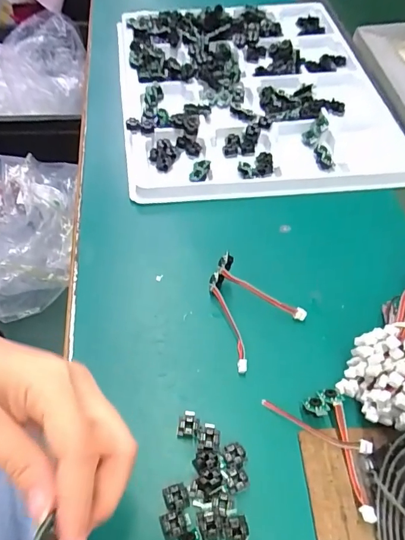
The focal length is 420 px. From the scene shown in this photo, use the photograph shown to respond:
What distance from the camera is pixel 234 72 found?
52.3cm

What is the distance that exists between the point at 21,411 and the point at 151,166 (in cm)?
32.2

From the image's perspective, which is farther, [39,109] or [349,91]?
[39,109]

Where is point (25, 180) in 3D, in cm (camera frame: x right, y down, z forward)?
(-25.3, -12.3, 60.1)

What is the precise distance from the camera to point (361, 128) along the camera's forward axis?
52.3 cm

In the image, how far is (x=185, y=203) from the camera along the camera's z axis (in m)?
0.42

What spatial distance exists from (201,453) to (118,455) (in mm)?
97

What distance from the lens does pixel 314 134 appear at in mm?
483

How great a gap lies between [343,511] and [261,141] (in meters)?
0.36

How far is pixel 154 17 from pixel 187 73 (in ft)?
0.43

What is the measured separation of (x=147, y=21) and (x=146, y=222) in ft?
1.12

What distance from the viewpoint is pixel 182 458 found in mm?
260

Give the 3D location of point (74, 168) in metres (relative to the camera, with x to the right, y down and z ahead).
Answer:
(-0.241, -0.184, 0.803)

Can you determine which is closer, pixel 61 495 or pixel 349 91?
pixel 61 495

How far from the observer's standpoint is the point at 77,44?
102.7cm

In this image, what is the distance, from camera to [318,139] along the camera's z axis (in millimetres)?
483

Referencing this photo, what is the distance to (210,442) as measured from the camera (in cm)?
26.2

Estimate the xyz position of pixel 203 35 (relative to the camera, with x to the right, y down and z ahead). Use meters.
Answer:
(-0.004, -0.285, 0.584)

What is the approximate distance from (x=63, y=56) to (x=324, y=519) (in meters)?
1.08

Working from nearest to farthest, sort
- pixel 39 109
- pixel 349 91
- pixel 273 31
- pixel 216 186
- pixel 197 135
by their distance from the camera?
pixel 216 186
pixel 197 135
pixel 349 91
pixel 273 31
pixel 39 109

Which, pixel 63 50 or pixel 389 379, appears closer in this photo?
pixel 389 379

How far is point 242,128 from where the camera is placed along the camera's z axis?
480 mm

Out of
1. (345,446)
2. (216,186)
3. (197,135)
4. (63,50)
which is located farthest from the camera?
(63,50)
